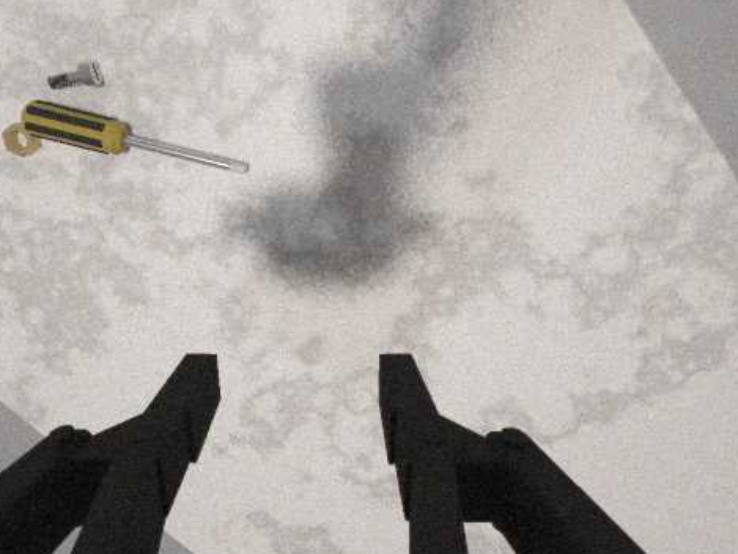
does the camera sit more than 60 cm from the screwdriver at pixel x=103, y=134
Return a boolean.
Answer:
False
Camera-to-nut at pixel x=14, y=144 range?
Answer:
About 28.7 cm.
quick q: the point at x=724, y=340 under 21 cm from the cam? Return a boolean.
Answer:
False
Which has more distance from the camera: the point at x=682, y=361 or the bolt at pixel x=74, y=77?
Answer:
The point at x=682, y=361.
